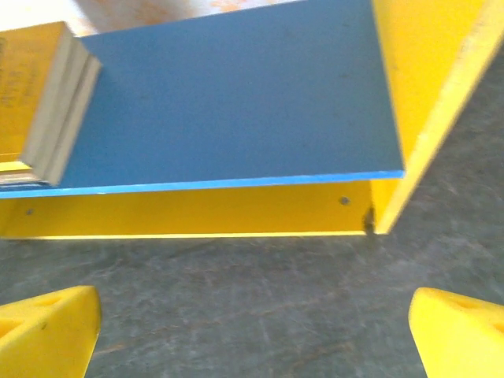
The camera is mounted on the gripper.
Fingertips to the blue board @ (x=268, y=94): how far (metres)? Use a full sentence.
From the end effector fingertips to the blue board @ (x=268, y=94) it is 0.201 m.
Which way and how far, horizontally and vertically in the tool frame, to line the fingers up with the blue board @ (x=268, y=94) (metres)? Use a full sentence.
To line the gripper up with the blue board @ (x=268, y=94) in its own frame, it should move 0.011 m to the right and 0.028 m up.
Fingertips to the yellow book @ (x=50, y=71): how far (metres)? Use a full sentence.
From the end effector fingertips to the yellow book @ (x=50, y=71) it is 0.276 m.
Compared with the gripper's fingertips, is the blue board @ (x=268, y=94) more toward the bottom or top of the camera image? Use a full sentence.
The blue board @ (x=268, y=94) is nearer the top of the camera image than the gripper's fingertips.
